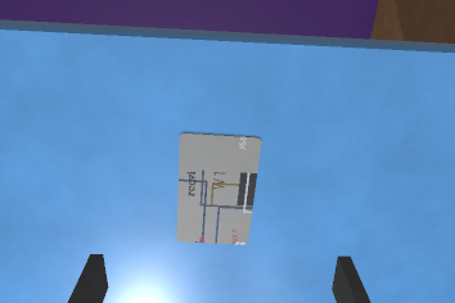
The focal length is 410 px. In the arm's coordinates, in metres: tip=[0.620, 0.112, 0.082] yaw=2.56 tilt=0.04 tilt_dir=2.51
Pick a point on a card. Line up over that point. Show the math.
Card: at (216, 188)
Going straight down, the gripper lands at: (212, 110)
Offset right in the image ~ 0.003 m
Offset up in the image ~ -0.055 m
Image right, in the arm's axes = (cos(yaw), sin(yaw)) = (cos(2.56), sin(2.56)) = (-0.836, 0.549)
Image up, in the arm's axes = (-sin(yaw), cos(yaw)) = (-0.549, -0.836)
Move = offset right * image right + offset up * image up = 0.003 * (-0.836, 0.549) + (-0.055) * (-0.549, -0.836) = (0.028, 0.048) m
Target = tip + move = (0.620, 0.112) + (0.028, 0.048) = (0.648, 0.160) m
Distance to move = sqrt(0.028**2 + 0.048**2) = 0.056 m
Already lined up (within 0.02 m)? 0.056 >= 0.02, so no
